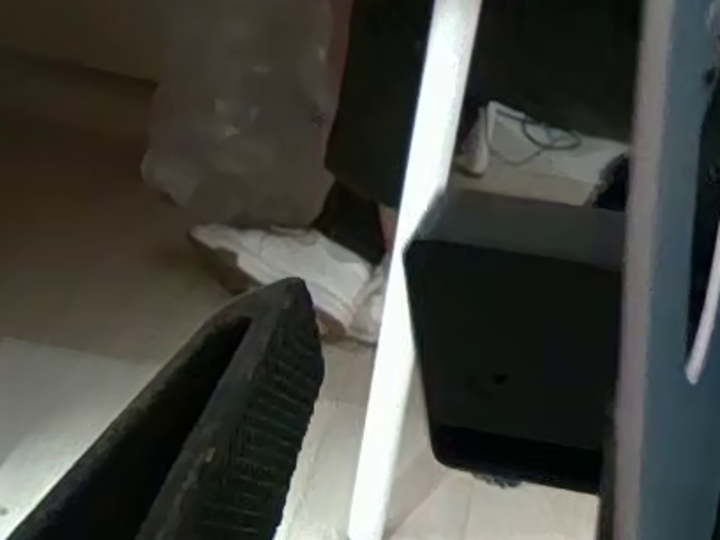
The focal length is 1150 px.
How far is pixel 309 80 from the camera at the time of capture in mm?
1747

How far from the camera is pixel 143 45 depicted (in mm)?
2166

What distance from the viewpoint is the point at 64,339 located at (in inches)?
64.41

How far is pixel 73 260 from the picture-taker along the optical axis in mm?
1801

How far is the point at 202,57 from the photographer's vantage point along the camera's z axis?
1743mm

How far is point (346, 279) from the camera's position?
5.333 ft

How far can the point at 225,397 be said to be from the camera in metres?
0.11

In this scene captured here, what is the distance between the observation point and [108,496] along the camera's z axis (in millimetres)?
98

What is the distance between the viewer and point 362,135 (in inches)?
59.86
